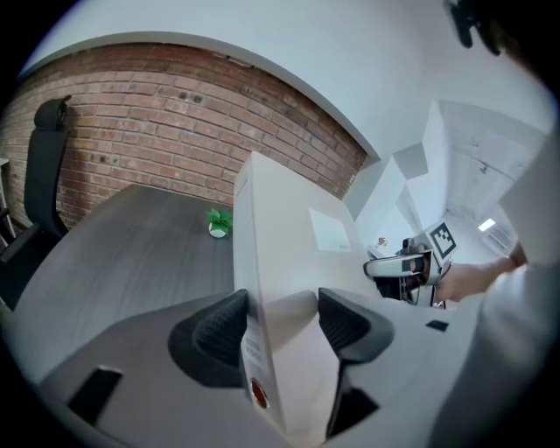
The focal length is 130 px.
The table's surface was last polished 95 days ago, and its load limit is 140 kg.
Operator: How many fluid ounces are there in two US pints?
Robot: 32 fluid ounces.
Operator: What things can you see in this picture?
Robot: A brick wall, a table, a black chair, a small potted plant, a white box-like object, gripper fingers and a person's arm.
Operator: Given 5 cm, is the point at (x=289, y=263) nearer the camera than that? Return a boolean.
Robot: false
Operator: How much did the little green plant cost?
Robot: I can't tell its price from the photo.
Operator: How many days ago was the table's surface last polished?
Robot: 95 days ago.
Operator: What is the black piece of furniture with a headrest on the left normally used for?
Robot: It is a chair, normally used for sitting on.
